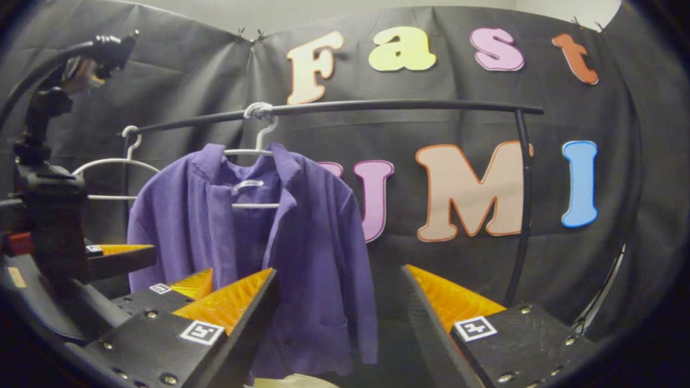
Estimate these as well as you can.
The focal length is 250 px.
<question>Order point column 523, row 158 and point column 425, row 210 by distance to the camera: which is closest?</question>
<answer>Point column 523, row 158</answer>
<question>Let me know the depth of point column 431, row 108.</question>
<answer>0.347 m</answer>
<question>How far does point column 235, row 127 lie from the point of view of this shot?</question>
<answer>0.843 m</answer>
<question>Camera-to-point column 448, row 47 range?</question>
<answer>0.628 m</answer>
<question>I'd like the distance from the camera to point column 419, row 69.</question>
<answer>0.667 m</answer>
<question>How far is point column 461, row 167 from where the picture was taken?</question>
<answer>0.589 m</answer>
